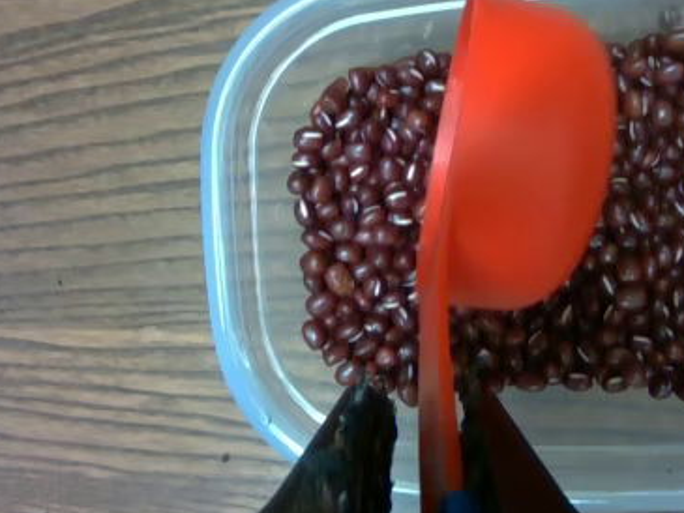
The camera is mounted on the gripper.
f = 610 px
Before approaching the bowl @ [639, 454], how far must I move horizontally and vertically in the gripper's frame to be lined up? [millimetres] right by 65 mm, then down by 84 mm
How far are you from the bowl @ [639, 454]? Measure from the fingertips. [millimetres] 128 mm
